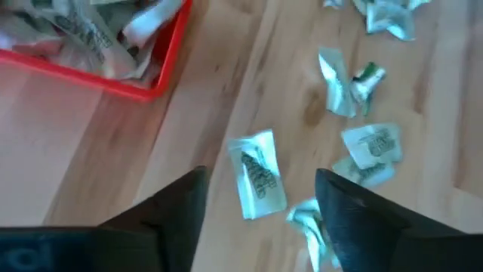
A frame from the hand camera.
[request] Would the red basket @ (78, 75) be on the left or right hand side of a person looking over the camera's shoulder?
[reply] left
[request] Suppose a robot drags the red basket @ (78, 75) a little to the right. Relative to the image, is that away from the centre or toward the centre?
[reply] toward the centre
